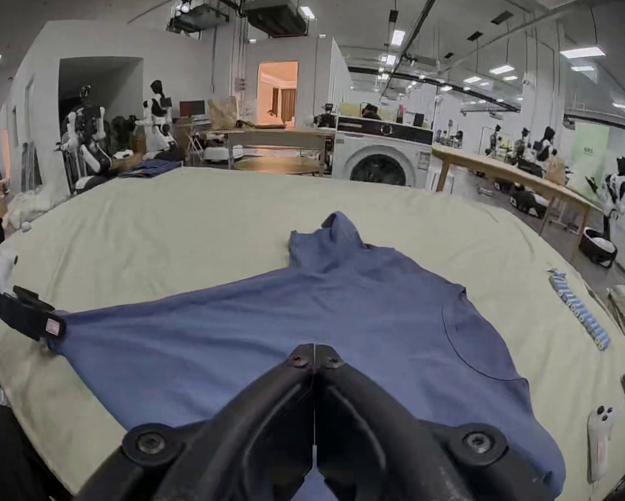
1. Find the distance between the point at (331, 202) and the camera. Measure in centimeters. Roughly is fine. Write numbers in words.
Seventy-one centimetres.
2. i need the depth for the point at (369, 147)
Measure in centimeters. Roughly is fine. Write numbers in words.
One hundred twenty-six centimetres.
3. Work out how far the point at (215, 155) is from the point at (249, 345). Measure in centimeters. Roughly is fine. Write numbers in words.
Four hundred centimetres.
